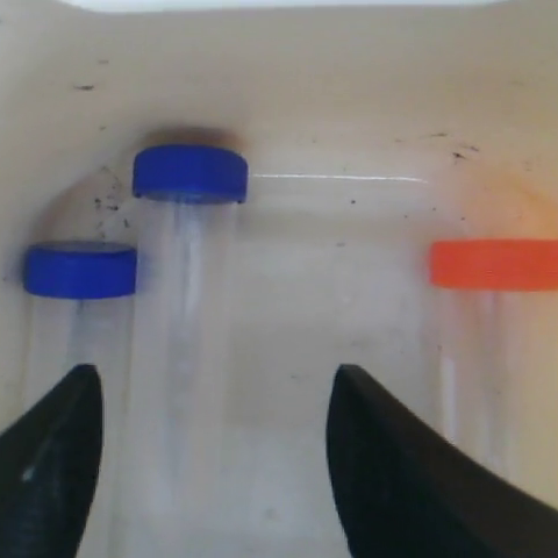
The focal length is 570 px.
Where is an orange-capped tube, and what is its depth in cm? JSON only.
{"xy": [500, 265], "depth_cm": 16.0}
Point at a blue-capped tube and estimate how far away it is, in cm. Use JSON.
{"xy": [190, 173], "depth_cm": 15.6}
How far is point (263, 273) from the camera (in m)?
0.189
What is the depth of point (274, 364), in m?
0.188
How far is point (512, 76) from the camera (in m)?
0.121
